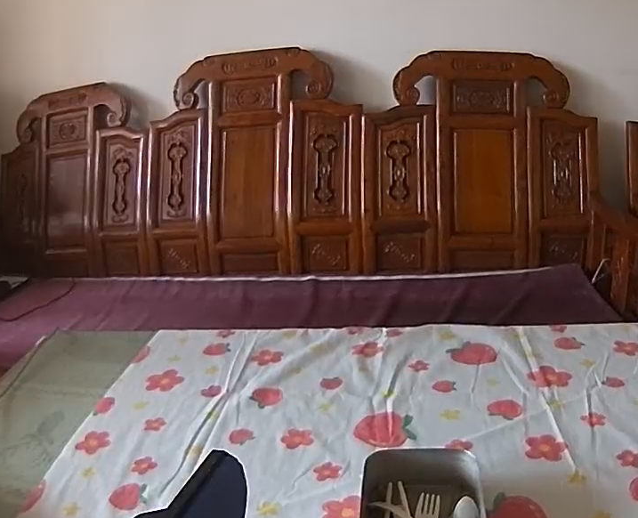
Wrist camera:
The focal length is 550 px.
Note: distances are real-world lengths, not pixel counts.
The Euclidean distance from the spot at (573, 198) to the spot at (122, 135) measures 57.7 in.
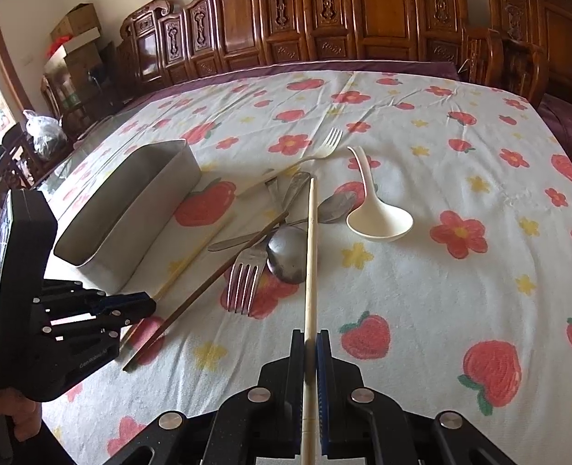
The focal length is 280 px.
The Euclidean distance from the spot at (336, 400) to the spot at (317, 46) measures 53.9 in.
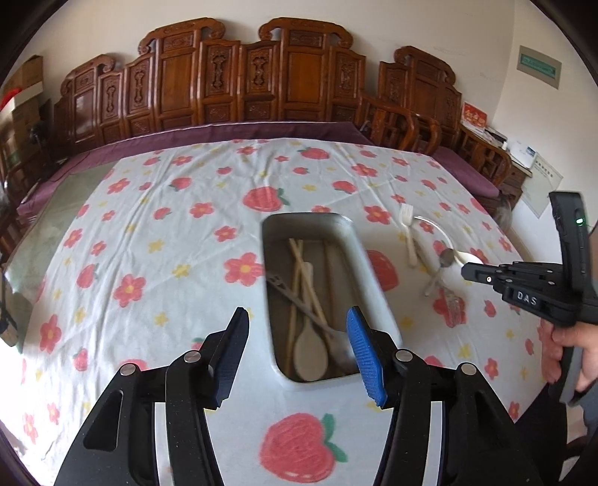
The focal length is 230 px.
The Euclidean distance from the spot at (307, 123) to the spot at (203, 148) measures 28.9 in.
